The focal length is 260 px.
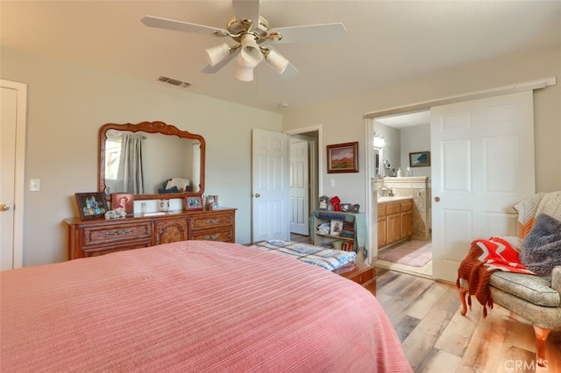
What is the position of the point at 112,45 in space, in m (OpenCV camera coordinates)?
(-1.50, -1.26, 2.32)

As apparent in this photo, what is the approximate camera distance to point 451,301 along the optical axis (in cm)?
247

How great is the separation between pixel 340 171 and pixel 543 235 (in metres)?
2.26

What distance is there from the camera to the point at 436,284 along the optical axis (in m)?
2.90

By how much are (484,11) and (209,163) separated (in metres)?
3.25

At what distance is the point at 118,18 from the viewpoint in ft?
6.38

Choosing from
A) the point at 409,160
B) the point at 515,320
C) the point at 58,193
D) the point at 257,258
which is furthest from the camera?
the point at 409,160

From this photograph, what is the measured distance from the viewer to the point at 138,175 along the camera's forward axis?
10.1 ft

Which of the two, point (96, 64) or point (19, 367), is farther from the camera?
point (96, 64)

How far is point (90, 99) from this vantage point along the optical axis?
110 inches

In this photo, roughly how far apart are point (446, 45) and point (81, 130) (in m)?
3.68

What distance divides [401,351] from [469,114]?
8.80 feet

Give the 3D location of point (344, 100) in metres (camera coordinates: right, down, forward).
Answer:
(0.94, -1.27, 3.81)

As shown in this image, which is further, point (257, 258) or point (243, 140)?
point (243, 140)

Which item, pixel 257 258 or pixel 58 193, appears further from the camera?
pixel 58 193

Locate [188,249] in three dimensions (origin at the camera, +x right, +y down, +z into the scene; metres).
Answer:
(-0.59, 0.41, 1.66)

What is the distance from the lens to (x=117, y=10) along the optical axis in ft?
6.06

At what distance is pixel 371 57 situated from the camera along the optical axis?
2521 millimetres

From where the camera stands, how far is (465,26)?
2.02 metres

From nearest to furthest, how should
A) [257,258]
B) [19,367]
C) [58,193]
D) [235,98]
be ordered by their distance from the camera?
[19,367] → [257,258] → [58,193] → [235,98]

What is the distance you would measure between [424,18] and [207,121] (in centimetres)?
279

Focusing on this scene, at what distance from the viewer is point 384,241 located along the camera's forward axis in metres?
4.15

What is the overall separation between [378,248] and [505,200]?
6.04ft
